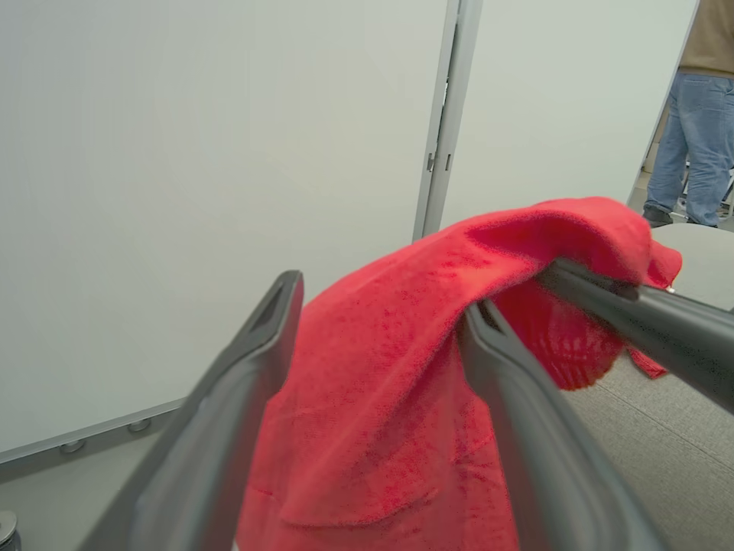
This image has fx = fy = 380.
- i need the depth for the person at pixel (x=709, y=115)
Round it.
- 194 cm
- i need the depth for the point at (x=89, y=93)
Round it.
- 41 cm
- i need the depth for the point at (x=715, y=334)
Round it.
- 9 cm
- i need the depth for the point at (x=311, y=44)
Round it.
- 53 cm
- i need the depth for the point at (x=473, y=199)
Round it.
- 89 cm
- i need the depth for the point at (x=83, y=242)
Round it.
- 48 cm
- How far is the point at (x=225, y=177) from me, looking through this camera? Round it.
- 54 cm
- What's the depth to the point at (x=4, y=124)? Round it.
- 38 cm
